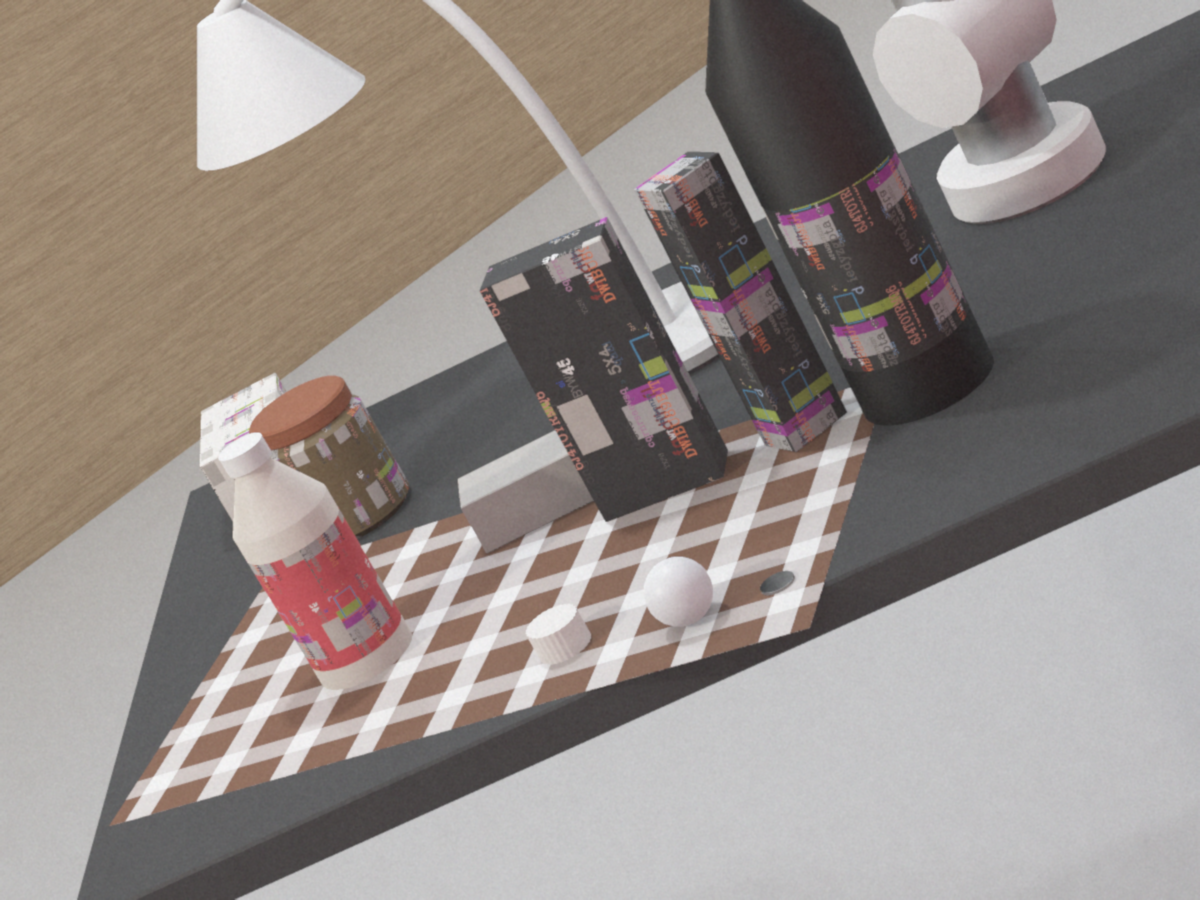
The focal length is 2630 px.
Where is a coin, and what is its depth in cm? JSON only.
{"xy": [777, 583], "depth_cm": 150.3}
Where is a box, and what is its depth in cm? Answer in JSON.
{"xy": [521, 492], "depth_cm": 172.7}
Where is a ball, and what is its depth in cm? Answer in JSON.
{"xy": [678, 591], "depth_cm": 149.1}
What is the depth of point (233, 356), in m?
5.253
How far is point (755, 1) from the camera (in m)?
1.526
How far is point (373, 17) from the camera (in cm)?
538.4
